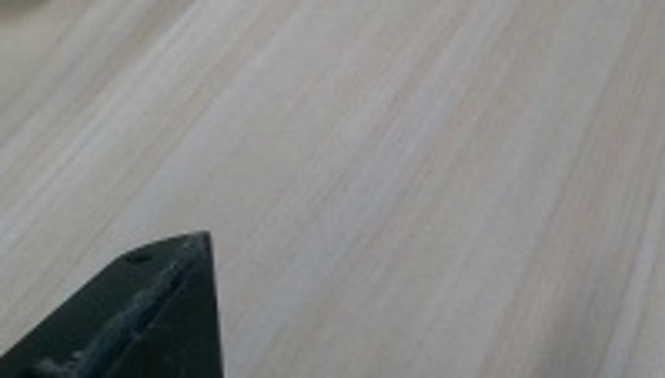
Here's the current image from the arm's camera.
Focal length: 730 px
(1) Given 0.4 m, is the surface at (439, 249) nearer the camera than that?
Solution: yes
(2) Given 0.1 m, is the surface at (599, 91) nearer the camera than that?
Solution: no
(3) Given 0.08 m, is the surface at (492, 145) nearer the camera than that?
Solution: no
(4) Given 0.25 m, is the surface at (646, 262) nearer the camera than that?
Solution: yes
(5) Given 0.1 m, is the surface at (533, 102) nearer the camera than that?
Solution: no
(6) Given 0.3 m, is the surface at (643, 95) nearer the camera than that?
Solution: yes
